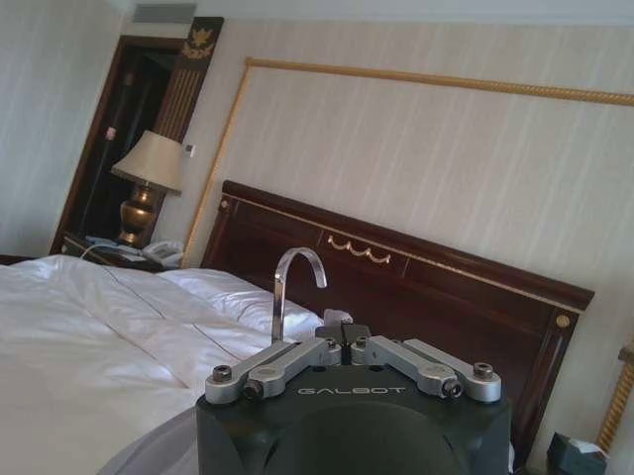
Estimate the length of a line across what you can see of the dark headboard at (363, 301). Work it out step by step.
True span ≈ 190.6 cm
Endpoints: (210, 239), (555, 379)
Apparent span = √((555 - 210)² + (379 - 239)²) = 372 px
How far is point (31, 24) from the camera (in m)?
2.83
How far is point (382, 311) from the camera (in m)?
1.87
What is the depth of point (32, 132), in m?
3.03
